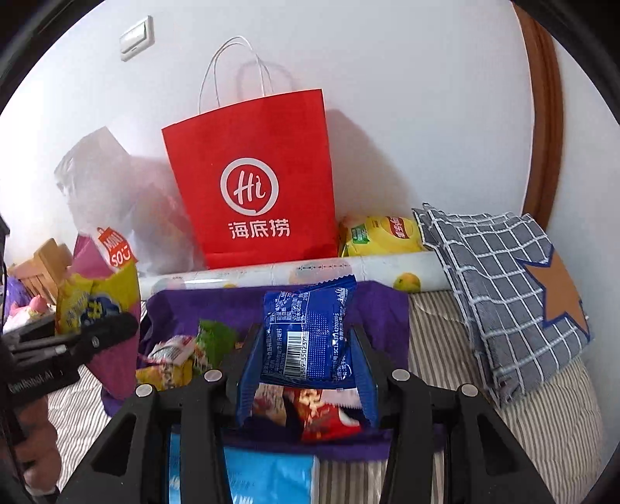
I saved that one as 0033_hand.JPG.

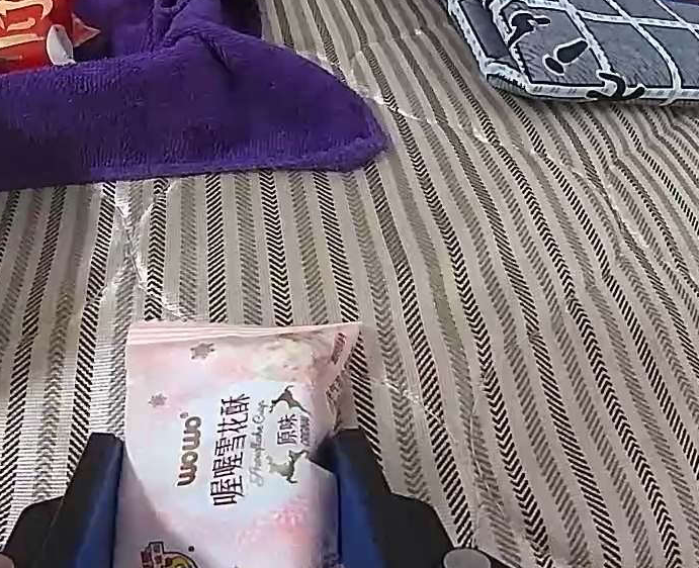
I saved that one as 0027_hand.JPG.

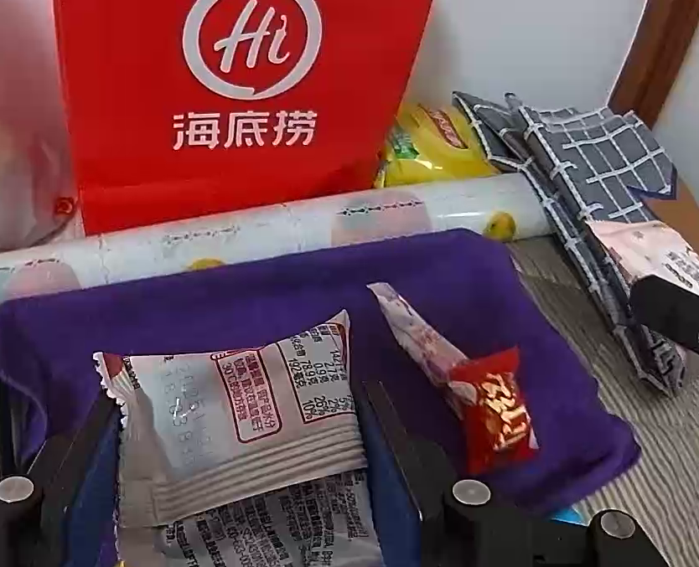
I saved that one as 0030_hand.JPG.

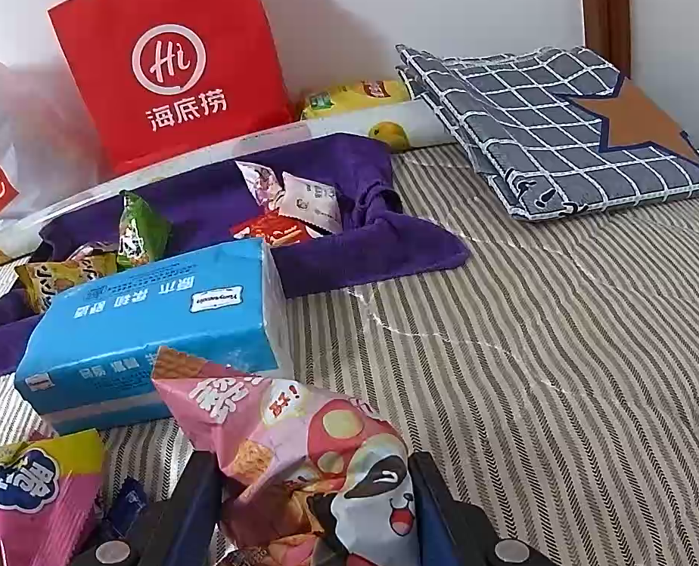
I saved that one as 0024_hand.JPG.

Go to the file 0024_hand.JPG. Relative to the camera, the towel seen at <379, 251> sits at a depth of 30.7 cm.
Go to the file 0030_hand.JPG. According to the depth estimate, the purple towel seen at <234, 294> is 31.4 cm from the camera.
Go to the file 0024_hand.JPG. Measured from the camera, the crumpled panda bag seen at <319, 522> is 9.3 cm away.
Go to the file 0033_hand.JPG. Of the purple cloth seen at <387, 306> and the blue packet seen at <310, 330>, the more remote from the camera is the purple cloth.
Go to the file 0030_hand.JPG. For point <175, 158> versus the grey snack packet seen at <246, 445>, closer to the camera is the grey snack packet seen at <246, 445>.
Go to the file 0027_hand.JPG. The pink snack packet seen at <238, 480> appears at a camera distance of 10.3 cm.
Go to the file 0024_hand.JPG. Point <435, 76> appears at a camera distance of 43.9 cm.
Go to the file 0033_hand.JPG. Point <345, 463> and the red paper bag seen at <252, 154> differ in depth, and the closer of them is point <345, 463>.
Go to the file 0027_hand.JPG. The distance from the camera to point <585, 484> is 12.9 cm.
